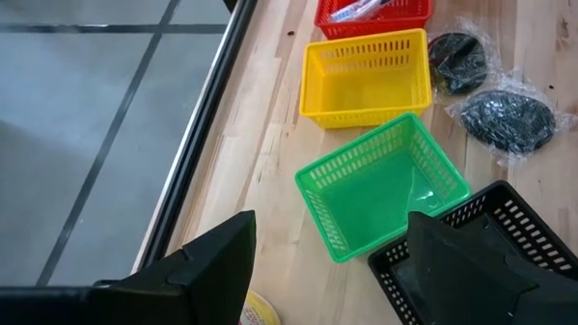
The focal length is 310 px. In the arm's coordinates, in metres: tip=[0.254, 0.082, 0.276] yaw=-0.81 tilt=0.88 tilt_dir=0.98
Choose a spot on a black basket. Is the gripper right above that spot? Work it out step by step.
Black basket: pixel (496, 215)
Spot straight below the gripper: (378, 309)
Gap right in the picture ≈ 0.132 m
Gap up in the picture ≈ 0.084 m
Picture right, in the arm's axes = (cos(yaw), sin(yaw)) = (cos(-0.81), sin(-0.81)) = (0.689, -0.724)
Picture up, in the arm's axes = (-sin(yaw), cos(yaw)) = (0.724, 0.689)
Move = gap right × picture right + gap up × picture up = 0.132 × (0.689, -0.724) + 0.084 × (0.724, 0.689) = (0.152, -0.038) m
Goal = tip + move = (0.254, 0.082) + (0.152, -0.038) = (0.406, 0.044) m
Length of the move = √(0.152² + (-0.038)²) = 0.157 m
Lined up (within 0.02 m)? 0.157 ≥ 0.02, so no
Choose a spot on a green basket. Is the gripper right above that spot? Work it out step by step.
Green basket: pixel (389, 176)
Spot straight below the gripper: (378, 309)
Gap right in the picture ≈ 0.031 m
Gap up in the picture ≈ 0.147 m
Picture right, in the arm's axes = (cos(yaw), sin(yaw)) = (cos(-0.81), sin(-0.81)) = (0.689, -0.724)
Picture up, in the arm's axes = (-sin(yaw), cos(yaw)) = (0.724, 0.689)
Move = gap right × picture right + gap up × picture up = 0.031 × (0.689, -0.724) + 0.147 × (0.724, 0.689) = (0.128, 0.079) m
Goal = tip + move = (0.254, 0.082) + (0.128, 0.079) = (0.382, 0.161) m
Length of the move = √(0.128² + 0.079²) = 0.150 m
Lined up (within 0.02 m)? 0.150 ≥ 0.02, so no
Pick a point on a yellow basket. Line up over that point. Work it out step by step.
Yellow basket: pixel (365, 73)
Spot straight below the gripper: (378, 309)
Gap right in the picture ≈ 0.019 m, after correcting for the viewing angle (in raw pixels, the point is left of the landing spot)
Gap up in the picture ≈ 0.302 m
Picture right, in the arm's axes = (cos(yaw), sin(yaw)) = (cos(-0.81), sin(-0.81)) = (0.689, -0.724)
Picture up, in the arm's axes = (-sin(yaw), cos(yaw)) = (0.724, 0.689)
Move = gap right × picture right + gap up × picture up = 0.019 × (0.689, -0.724) + 0.302 × (0.724, 0.689) = (0.232, 0.194) m
Goal = tip + move = (0.254, 0.082) + (0.232, 0.194) = (0.486, 0.276) m
Length of the move = √(0.232² + 0.194²) = 0.302 m
Lined up to begin with (within 0.02 m)? 0.302 ≥ 0.02, so no
